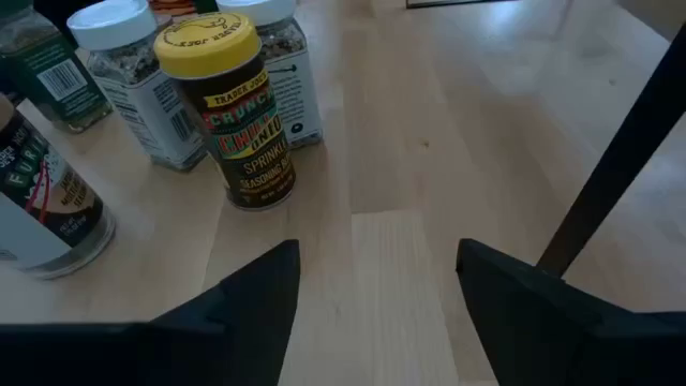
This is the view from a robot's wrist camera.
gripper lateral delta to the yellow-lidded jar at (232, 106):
Left: 0.07 meters
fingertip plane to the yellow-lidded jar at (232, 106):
0.08 meters
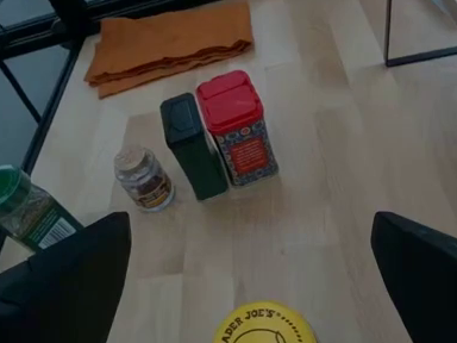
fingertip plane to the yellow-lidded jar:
0.04 meters
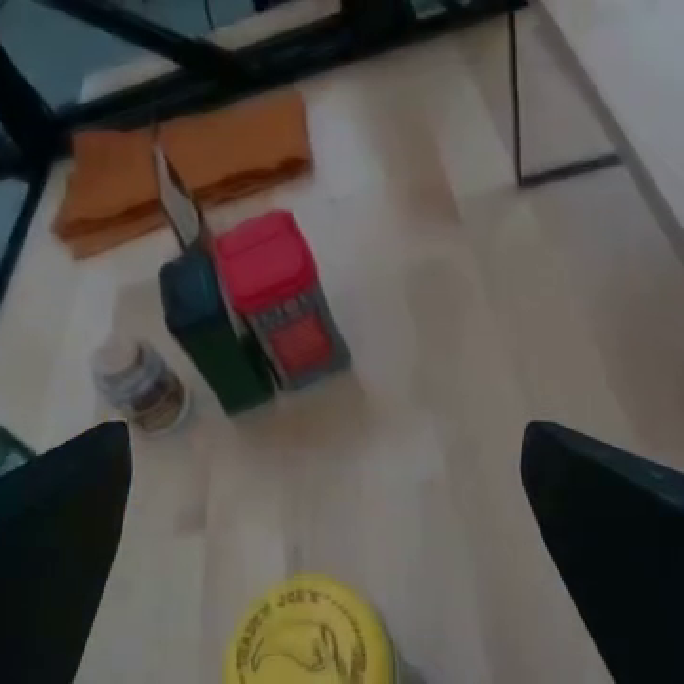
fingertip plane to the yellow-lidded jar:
0.04 meters
